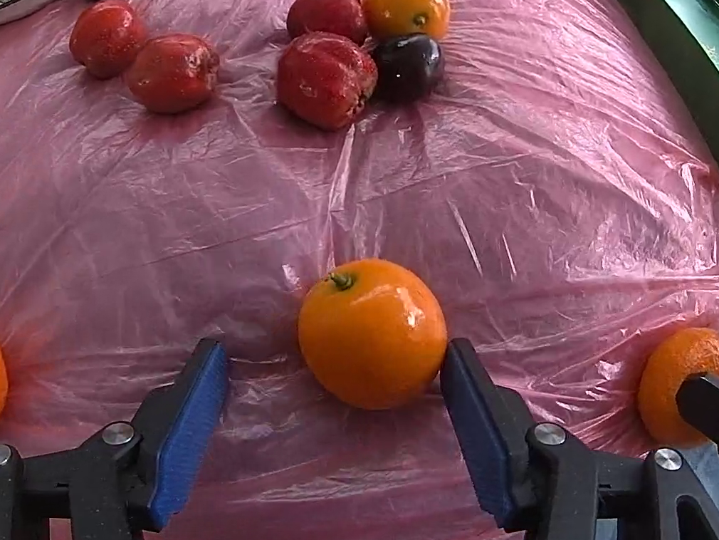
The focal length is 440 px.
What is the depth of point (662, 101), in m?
0.18
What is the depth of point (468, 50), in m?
0.17
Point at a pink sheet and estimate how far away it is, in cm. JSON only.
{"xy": [555, 193], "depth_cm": 14.0}
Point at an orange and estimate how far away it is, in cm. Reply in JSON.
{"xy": [369, 325], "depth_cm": 9.9}
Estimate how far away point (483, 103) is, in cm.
15.6
